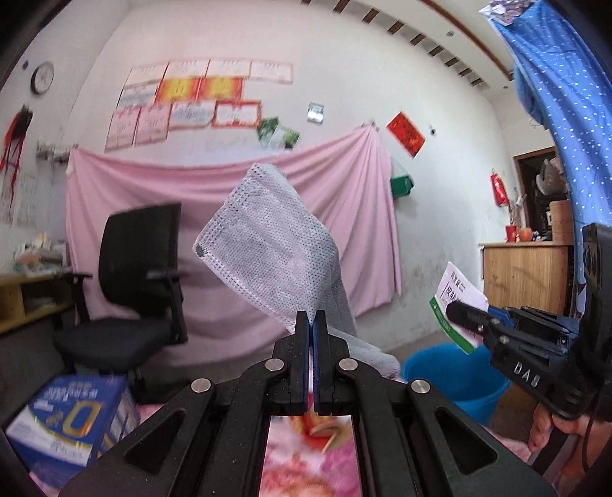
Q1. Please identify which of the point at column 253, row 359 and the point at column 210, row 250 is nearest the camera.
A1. The point at column 210, row 250.

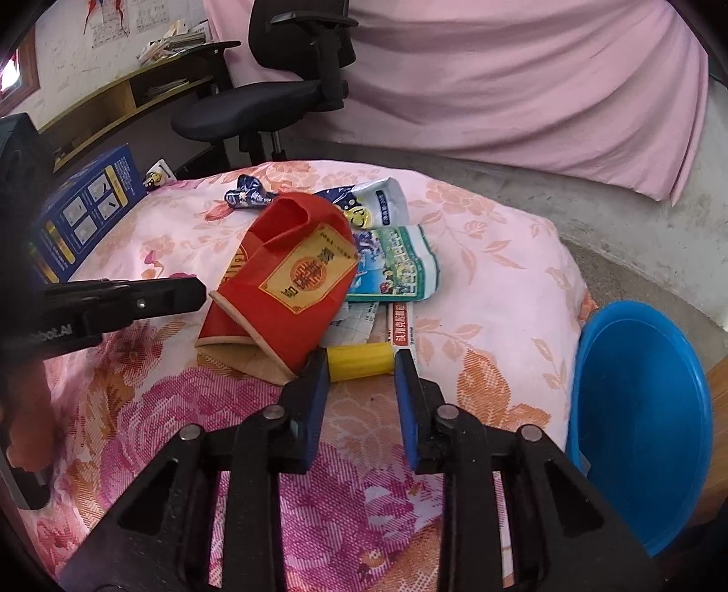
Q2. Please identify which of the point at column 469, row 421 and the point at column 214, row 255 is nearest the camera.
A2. The point at column 469, row 421.

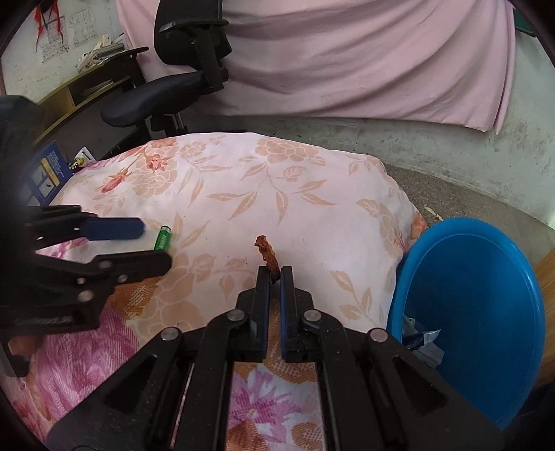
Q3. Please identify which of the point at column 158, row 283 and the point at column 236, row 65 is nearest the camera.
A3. The point at column 158, row 283.

